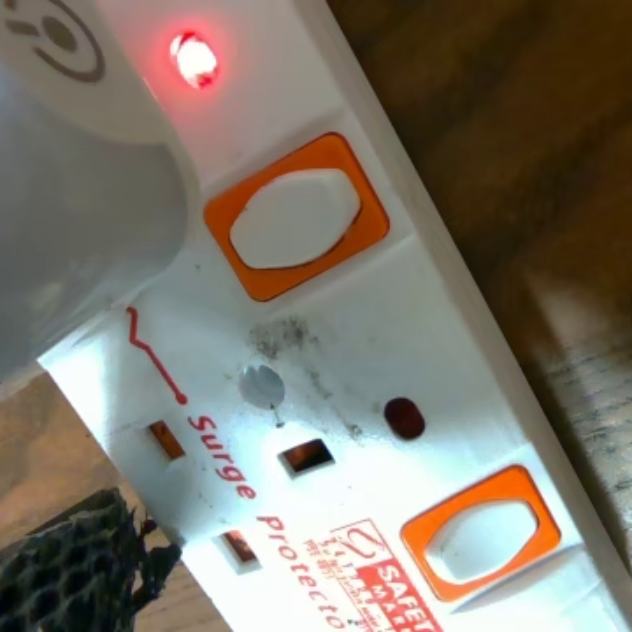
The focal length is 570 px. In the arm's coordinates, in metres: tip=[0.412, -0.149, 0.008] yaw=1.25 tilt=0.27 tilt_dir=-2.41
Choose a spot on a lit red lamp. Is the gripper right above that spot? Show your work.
Lit red lamp: pixel (197, 58)
Where the gripper would land: (398, 522)
Gap right in the picture ≈ -0.024 m
Gap up in the picture ≈ 0.071 m
Picture right, in the arm's axes = (cos(yaw), sin(yaw)) = (cos(1.25), sin(1.25)) = (0.315, 0.949)
Picture up, in the arm's axes = (-sin(yaw), cos(yaw)) = (-0.949, 0.315)
Move = gap right · picture right + gap up · picture up = -0.024 · (0.315, 0.949) + 0.071 · (-0.949, 0.315) = (-0.075, 0.000) m
Goal = tip + move = (0.412, -0.149) + (-0.075, 0.000) = (0.337, -0.149) m
Length of the move = √((-0.075)² + 0.000²) = 0.075 m
Lined up (within 0.02 m)? 0.075 ≥ 0.02, so no
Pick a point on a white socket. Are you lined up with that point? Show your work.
White socket: pixel (373, 404)
Where the gripper would land: (398, 522)
Gap right in the picture ≈ -0.002 m
Gap up in the picture ≈ 0.026 m
Picture right, in the arm's axes = (cos(yaw), sin(yaw)) = (cos(1.25), sin(1.25)) = (0.315, 0.949)
Picture up, in the arm's axes = (-sin(yaw), cos(yaw)) = (-0.949, 0.315)
Move = gap right · picture right + gap up · picture up = -0.002 · (0.315, 0.949) + 0.026 · (-0.949, 0.315) = (-0.025, 0.006) m
Goal = tip + move = (0.412, -0.149) + (-0.025, 0.006) = (0.387, -0.143) m
Length of the move = √((-0.025)² + 0.006²) = 0.026 m
Lined up (within 0.02 m)? 0.026 ≥ 0.02, so no
